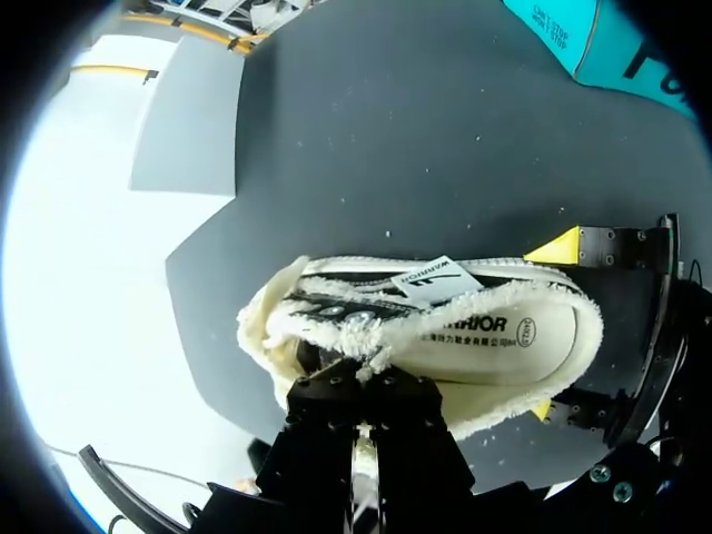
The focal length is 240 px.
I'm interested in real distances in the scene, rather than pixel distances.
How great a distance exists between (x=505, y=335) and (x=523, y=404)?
4.4 cm

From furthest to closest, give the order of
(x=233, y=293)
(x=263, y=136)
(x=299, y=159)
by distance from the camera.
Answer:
(x=233, y=293), (x=263, y=136), (x=299, y=159)

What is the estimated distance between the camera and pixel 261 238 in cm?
23.1

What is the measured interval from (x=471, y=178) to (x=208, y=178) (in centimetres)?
26.8

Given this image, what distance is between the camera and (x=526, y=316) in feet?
0.36

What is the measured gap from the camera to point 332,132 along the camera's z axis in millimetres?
180

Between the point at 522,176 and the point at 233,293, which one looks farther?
the point at 233,293

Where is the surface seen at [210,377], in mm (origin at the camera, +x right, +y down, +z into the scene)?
(-299, 206, 360)

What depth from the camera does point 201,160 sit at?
205 millimetres

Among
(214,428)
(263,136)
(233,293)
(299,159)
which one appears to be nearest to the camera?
(299,159)

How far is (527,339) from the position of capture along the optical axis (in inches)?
4.25

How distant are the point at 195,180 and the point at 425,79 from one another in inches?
9.89

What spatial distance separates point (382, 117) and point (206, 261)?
0.31m

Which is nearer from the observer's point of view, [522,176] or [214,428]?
[522,176]

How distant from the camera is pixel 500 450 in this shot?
0.457 ft

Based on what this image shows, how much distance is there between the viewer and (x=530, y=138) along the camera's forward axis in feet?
0.37

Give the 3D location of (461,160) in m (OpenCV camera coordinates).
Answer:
(0.068, -0.077, 0.138)

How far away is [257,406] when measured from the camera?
0.29 meters

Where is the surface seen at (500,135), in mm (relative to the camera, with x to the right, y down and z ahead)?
(95, -96, 122)

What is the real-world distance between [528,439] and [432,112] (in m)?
0.28

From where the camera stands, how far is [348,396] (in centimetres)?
7.8

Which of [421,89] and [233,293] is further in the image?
[233,293]

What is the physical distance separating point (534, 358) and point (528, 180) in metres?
0.11
